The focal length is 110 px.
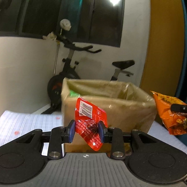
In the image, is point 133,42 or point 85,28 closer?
point 133,42

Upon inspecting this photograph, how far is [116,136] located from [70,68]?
1.270 m

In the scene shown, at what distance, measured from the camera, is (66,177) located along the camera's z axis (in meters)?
0.039

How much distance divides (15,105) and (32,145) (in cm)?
127.5

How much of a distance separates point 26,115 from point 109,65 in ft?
3.867

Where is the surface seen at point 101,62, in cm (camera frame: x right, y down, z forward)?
(11.1, -41.7, 142.1)

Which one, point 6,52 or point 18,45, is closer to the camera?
point 6,52

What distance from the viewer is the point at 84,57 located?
1480 mm

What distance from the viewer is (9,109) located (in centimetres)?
92.4

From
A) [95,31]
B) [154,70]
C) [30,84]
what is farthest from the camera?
[95,31]

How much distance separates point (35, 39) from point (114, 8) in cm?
121.1

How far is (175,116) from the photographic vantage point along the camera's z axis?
195 mm

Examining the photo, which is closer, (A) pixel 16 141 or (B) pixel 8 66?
(A) pixel 16 141

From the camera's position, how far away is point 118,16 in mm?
1220

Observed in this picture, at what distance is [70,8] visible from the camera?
4.925ft

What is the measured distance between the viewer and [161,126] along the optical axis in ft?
1.882

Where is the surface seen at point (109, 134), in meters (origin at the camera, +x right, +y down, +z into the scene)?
(0.017, 0.040, 0.099)

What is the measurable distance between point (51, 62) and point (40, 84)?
1.290 feet

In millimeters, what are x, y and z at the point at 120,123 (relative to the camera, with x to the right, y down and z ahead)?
(72, 78, 268)

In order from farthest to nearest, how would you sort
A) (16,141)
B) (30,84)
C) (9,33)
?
(30,84) → (9,33) → (16,141)

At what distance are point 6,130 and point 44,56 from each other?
1218 millimetres

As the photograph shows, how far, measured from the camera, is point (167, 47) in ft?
1.994

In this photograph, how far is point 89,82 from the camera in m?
0.427
